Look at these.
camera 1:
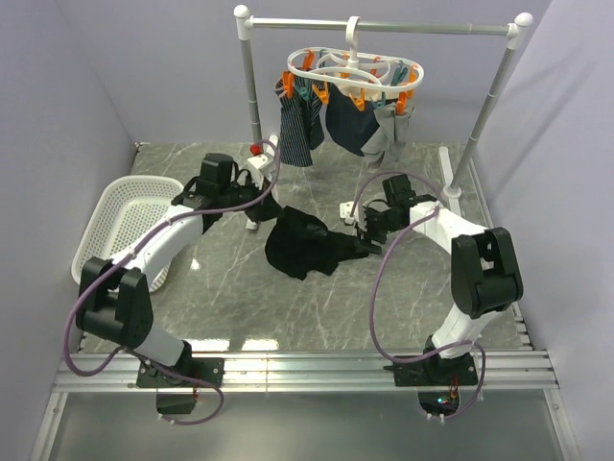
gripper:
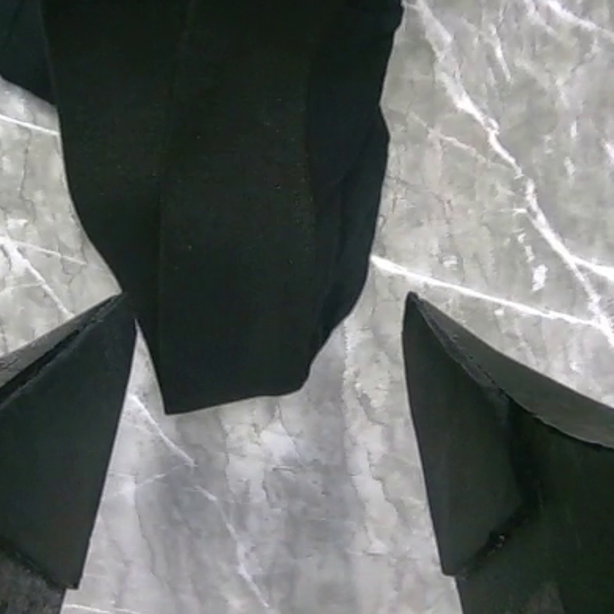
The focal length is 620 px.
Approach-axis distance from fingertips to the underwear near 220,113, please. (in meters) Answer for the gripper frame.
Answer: Approximately 0.057 metres.
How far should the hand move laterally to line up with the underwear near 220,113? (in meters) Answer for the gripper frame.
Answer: 0.014 metres to the left.
